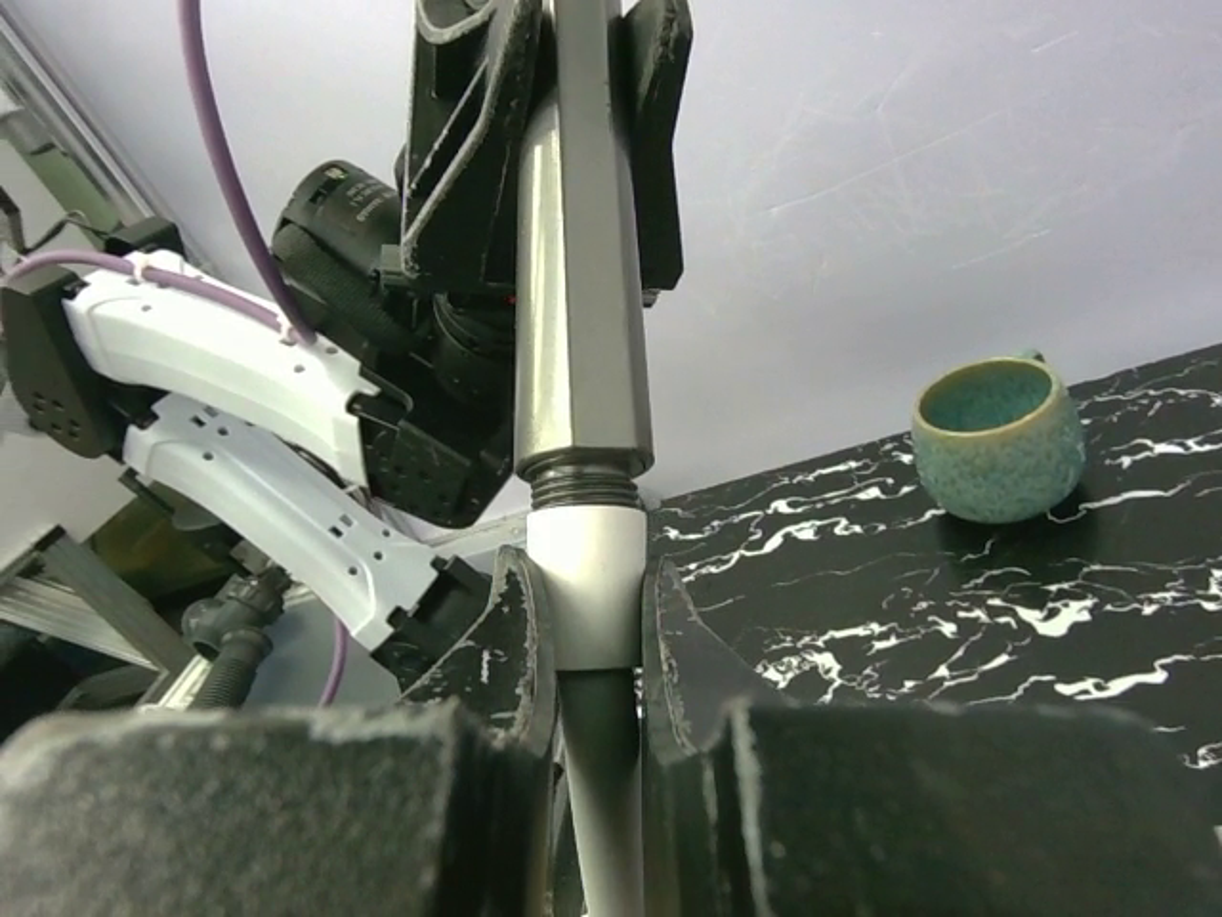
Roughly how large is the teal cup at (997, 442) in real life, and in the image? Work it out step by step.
Physical size: about 11.8 cm
Endpoints: (975, 364), (1020, 520)
Apparent size = sqrt((1020 - 975)^2 + (520 - 364)^2) = 162 px
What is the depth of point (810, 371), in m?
0.682
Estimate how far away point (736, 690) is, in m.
0.079
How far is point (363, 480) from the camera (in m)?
0.336
